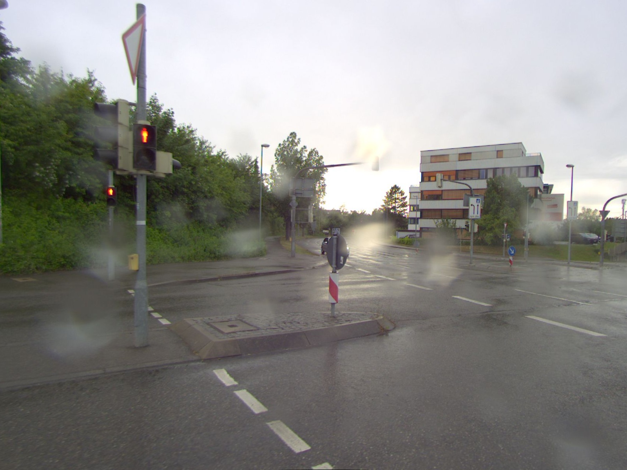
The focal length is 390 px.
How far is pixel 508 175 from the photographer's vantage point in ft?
176

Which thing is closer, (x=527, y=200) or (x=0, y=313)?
(x=0, y=313)

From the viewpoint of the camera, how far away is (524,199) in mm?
53105

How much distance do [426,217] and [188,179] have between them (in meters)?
51.7

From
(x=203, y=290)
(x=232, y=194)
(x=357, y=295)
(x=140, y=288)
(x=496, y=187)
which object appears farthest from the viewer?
(x=496, y=187)

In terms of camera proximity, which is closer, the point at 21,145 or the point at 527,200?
the point at 21,145

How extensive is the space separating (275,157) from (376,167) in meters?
22.6

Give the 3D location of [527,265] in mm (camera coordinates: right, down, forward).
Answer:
(13133, 1824, 23228)

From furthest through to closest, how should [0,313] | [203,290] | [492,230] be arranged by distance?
[492,230]
[0,313]
[203,290]

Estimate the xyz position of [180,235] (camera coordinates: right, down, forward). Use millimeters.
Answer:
(-6743, 49, 19940)

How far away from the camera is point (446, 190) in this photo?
65922 mm

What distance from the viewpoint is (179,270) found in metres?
14.0

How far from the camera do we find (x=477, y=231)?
53334mm

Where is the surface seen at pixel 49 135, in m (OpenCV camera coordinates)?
(-10.66, -3.86, 16.00)

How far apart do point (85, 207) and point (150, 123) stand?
14372 mm

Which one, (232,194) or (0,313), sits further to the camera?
(232,194)

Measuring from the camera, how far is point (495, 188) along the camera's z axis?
56201 mm

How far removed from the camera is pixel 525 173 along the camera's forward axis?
5928 centimetres

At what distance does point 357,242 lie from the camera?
6599 millimetres

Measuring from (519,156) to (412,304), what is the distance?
60.5 meters

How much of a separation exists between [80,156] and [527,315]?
18.3 m

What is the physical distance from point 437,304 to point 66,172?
16.7 meters

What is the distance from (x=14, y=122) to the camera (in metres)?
15.7
